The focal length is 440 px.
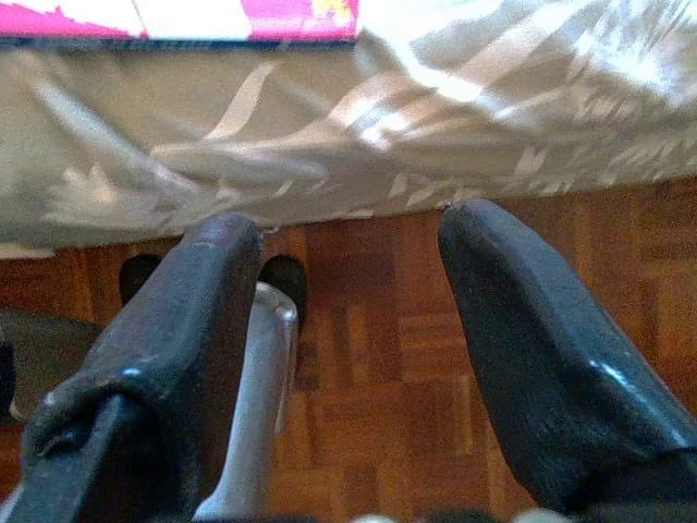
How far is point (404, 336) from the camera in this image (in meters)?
0.700

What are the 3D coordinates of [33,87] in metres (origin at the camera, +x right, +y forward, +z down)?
(-0.165, 0.228, -0.090)

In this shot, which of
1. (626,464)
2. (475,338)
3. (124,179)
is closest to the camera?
(626,464)

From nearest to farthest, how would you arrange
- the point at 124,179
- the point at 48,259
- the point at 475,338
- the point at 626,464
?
the point at 626,464 < the point at 475,338 < the point at 124,179 < the point at 48,259

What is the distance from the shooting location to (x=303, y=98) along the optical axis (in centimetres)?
25.1

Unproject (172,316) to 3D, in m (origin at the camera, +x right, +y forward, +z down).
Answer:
(-0.024, 0.060, 0.008)

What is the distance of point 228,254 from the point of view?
0.076 metres

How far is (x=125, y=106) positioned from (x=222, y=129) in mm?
53

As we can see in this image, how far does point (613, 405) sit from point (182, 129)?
256 mm

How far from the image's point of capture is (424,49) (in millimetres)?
243

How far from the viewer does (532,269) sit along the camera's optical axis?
0.067 m

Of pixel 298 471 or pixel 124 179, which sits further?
pixel 298 471

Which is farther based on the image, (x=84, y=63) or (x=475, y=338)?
(x=84, y=63)

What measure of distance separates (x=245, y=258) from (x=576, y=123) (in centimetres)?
31.5

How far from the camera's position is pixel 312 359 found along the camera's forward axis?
70.0 cm

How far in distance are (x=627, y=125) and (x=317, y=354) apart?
0.518m

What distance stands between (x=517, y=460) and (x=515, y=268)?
3.1cm

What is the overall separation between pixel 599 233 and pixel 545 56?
0.536m

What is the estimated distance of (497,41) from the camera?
24.5 cm

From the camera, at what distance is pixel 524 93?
271mm

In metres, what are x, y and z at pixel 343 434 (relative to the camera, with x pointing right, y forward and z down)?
(-0.003, 0.710, 0.288)

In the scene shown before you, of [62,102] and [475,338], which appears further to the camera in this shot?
[62,102]

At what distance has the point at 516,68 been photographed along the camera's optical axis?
256 millimetres
